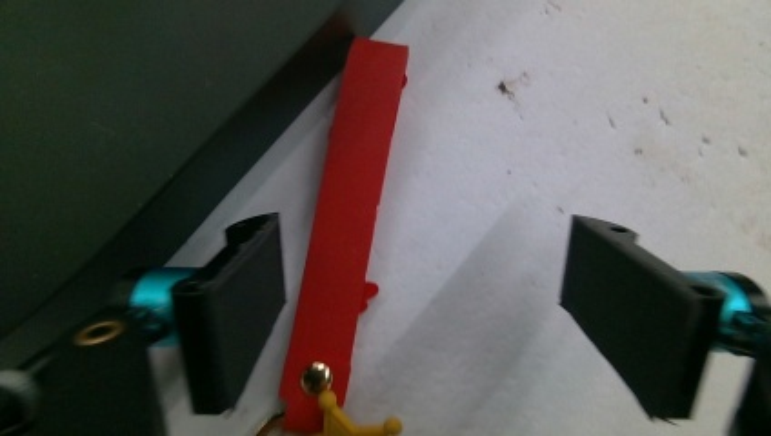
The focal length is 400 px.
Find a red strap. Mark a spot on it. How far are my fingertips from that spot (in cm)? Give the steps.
Where the fingertips would meet: pixel (419, 244), depth ≈ 11.4 cm
Red strap: pixel (333, 295), depth ≈ 10.3 cm
Forward = object depth − fingertip depth = 10.3 − 11.4 = -1.1 cm
Right of the fingertips ≈ -2.3 cm
Down from the fingertips ≈ 1.3 cm
Straight-line distance = √(forward² + right² + down²) = √((-1.1)² + (-2.3)² + 1.3²) = 2.9 cm
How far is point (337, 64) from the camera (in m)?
0.119
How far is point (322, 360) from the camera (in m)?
0.099
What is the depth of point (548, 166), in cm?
12.7
